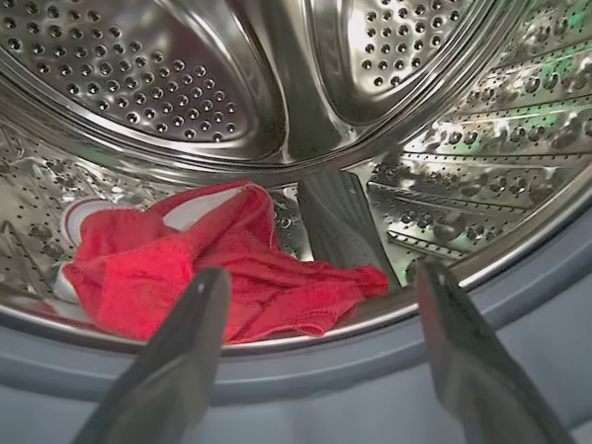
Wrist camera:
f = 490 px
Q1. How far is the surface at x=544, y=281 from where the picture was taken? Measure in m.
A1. 0.191

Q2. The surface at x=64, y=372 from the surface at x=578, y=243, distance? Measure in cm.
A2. 20.2

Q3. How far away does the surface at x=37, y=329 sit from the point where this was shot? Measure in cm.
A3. 19.9

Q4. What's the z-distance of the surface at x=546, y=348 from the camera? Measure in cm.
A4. 17.7

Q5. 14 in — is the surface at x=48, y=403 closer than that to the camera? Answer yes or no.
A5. Yes

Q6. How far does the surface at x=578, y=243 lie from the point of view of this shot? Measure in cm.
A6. 18.1

